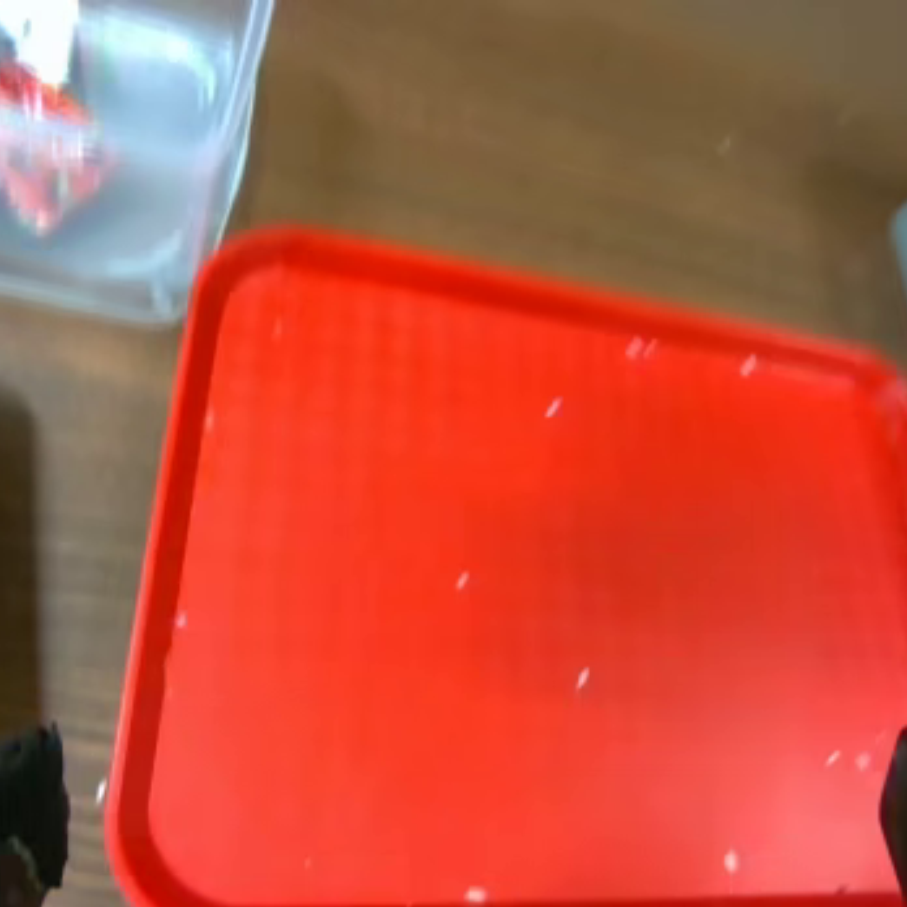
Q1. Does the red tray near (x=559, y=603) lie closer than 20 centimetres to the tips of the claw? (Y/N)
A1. N.

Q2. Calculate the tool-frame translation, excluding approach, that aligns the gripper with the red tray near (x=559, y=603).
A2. 3.4 centimetres right and 14.6 centimetres down.

